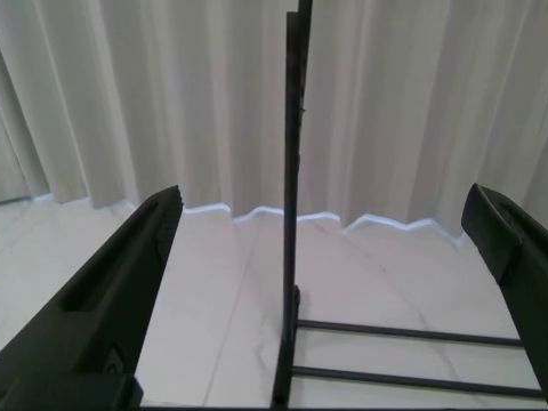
[request] What depth would a depth sensor at the camera report for the point at 195,217 (millimeters)?
[reply] 1384
[request] Now determine: the point at 256,62 or the point at 521,385, which is farther from the camera?
[reply] point at 256,62
[request] Work out which of the point at 147,363 and the point at 70,53 is closer to the camera.
[reply] point at 147,363
[request] Give me the depth of the point at 251,33. Use millimeters.
[reply] 1141
[request] What's the camera's distance to the point at 287,351 (millimeters)?
[reply] 864
